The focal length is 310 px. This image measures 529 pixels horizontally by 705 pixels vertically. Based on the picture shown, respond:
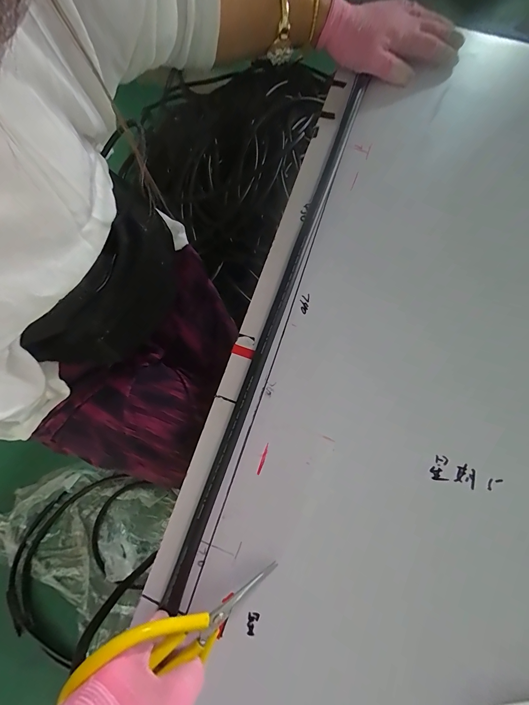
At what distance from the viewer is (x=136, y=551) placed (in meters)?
0.884

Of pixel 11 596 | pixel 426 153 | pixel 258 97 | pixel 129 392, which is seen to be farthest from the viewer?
pixel 258 97

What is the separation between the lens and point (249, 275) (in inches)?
35.53

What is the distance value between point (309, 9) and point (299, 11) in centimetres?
1.8

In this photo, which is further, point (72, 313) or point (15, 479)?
point (15, 479)

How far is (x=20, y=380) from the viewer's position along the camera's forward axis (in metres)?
0.305

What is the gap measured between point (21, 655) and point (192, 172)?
5.392 ft

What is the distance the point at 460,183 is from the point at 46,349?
654 mm

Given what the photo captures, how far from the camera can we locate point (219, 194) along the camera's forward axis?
0.986 m

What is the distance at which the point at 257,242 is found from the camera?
91.2cm

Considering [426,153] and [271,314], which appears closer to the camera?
[271,314]

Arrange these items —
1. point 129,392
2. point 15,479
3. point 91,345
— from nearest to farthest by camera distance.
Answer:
1. point 91,345
2. point 129,392
3. point 15,479

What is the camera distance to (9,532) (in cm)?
91.9

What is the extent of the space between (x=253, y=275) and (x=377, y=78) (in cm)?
55.2

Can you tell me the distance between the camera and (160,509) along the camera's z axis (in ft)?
3.040

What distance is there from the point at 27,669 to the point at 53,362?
123.4cm

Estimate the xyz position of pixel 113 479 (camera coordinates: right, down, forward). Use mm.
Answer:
(-467, 391, 941)

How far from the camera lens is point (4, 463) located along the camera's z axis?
1.288 meters

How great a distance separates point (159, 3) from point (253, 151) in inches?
31.07

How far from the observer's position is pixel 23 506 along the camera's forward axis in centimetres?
89.3

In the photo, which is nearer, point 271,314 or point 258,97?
point 271,314

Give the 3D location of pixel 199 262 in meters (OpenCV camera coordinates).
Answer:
(-0.099, -0.137, 0.467)

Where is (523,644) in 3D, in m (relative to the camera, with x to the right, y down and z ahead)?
(0.220, 0.248, 0.259)
